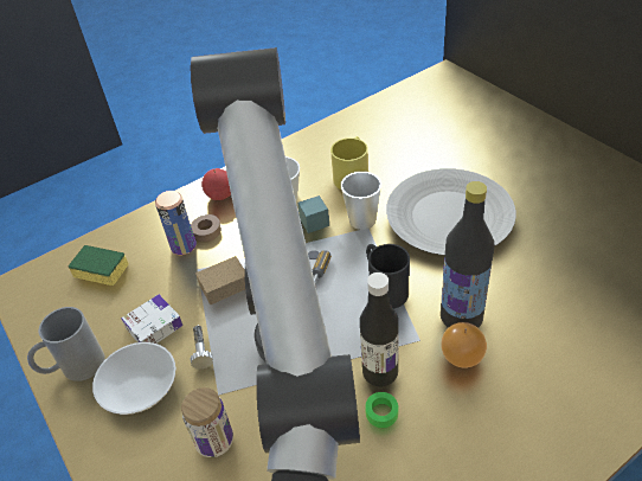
[INFO] direct distance the screwdriver at (x=321, y=264)–the surface at (x=444, y=351): 0.30 meters
[INFO] the screwdriver at (x=321, y=264) range from camera: 1.24 meters
[INFO] the surface at (x=416, y=194) ↔ the can at (x=175, y=222) distance: 0.50 meters
[INFO] depth at the can at (x=175, y=222): 1.25 meters
[INFO] the surface at (x=416, y=194) depth (from camera): 1.38 meters
[INFO] depth order the surface at (x=153, y=344) vs the surface at (x=358, y=194) - farther: the surface at (x=358, y=194)
